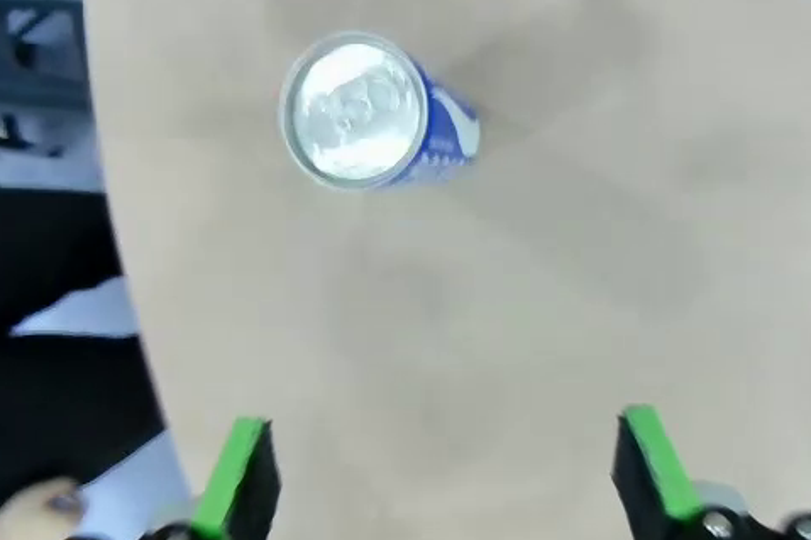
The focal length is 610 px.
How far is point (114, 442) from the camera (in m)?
0.644
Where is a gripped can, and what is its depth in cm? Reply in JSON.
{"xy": [368, 121], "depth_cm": 20.1}
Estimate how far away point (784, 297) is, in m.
0.303
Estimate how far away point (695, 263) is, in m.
0.310
